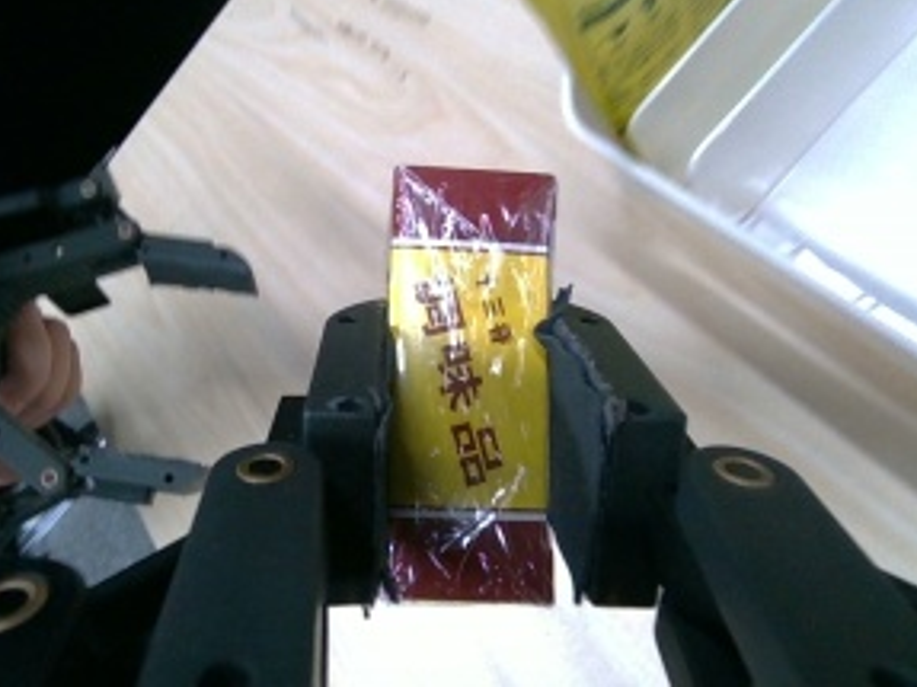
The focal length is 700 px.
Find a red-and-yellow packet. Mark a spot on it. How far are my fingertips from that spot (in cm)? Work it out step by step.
Where the fingertips would meet: pixel (447, 343), depth ≈ 11.2 cm
Red-and-yellow packet: pixel (471, 279), depth ≈ 10.7 cm
Forward = object depth − fingertip depth = 10.7 − 11.2 = -0.5 cm
Right of the fingertips ≈ 0.3 cm
Down from the fingertips ≈ -1.0 cm
Total distance = √(forward² + right² + down²) = √((-0.5)² + 0.3² + (-1.0)²) = 1.2 cm
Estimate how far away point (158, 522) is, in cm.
34.4
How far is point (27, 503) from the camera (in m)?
0.214
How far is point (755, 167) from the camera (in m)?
0.220
